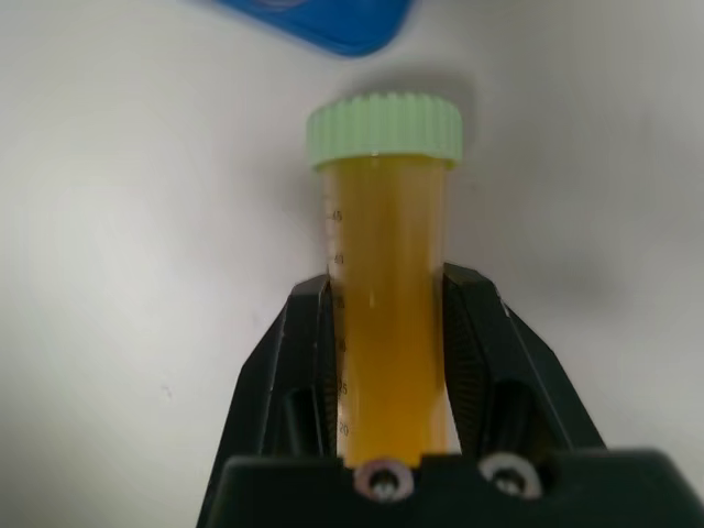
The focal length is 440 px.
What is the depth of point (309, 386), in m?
0.065
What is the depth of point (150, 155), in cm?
11.7
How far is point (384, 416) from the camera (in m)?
0.088
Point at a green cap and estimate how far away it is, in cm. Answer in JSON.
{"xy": [377, 123], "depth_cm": 7.9}
